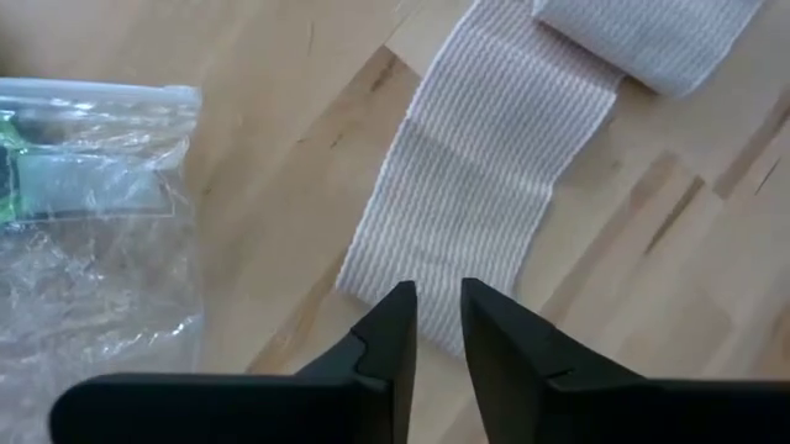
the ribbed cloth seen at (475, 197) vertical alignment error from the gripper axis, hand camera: 0.5 cm up
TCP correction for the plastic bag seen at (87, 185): 12.5 cm left, 1.9 cm up
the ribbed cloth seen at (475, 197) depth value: 18.0 cm
